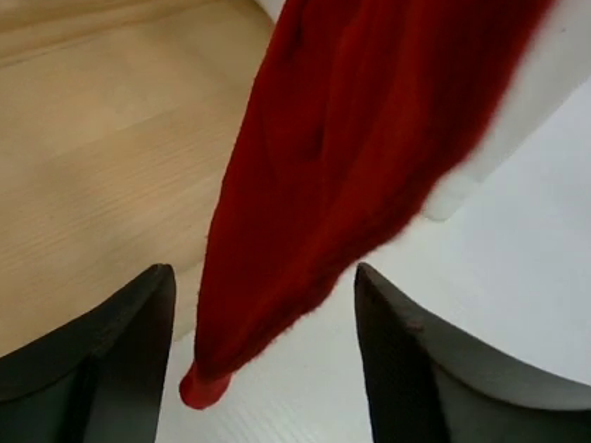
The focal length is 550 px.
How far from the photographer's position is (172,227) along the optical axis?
33.0cm

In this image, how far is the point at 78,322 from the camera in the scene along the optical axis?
101 mm

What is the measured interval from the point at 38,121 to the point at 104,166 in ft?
0.174

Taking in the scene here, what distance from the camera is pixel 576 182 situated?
1.617 ft

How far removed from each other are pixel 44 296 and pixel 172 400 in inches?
3.41

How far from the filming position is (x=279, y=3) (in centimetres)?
42.8

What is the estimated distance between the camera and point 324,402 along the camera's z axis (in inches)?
12.09

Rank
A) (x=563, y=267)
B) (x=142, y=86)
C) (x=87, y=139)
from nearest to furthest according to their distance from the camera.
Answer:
(x=87, y=139) < (x=142, y=86) < (x=563, y=267)

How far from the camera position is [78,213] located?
0.313 meters

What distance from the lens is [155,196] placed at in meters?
0.337

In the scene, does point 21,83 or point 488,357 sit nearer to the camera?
point 488,357

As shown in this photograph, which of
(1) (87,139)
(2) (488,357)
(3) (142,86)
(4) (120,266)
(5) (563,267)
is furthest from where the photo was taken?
(5) (563,267)

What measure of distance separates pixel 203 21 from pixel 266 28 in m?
0.055

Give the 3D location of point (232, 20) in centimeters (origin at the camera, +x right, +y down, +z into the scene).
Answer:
(-5.3, -16.9, 45.4)

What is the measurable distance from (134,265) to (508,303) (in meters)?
0.254

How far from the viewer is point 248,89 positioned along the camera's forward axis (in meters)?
0.415

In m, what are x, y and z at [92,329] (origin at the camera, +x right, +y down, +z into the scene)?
(-0.036, 0.019, 0.096)

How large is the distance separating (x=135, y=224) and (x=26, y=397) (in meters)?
0.269

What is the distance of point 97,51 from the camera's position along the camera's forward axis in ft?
1.262

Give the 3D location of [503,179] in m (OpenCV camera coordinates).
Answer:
(0.170, -0.035, 0.463)

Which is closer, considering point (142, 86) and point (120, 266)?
point (120, 266)

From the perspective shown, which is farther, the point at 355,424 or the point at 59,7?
the point at 59,7

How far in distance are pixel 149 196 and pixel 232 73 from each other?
136 mm
